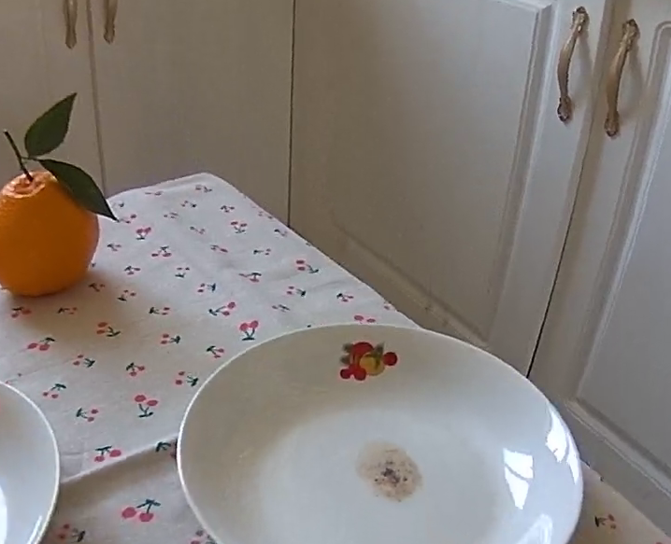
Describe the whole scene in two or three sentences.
A table covered with a white cloth printed with small red cherries holds an orange with a stem and green leaves, along with a white plate that has a fruit design on its rim and a brownish mark in its middle. Part of another white dish shows at the left edge. Behind the table are pale cabinet doors with ornate metal handles.

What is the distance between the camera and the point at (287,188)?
56.0 inches

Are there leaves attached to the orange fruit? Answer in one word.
Yes

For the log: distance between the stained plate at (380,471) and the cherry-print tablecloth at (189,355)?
5.6 inches

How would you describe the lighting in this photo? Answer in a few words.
Soft, slightly dim, with bright reflections on the plate

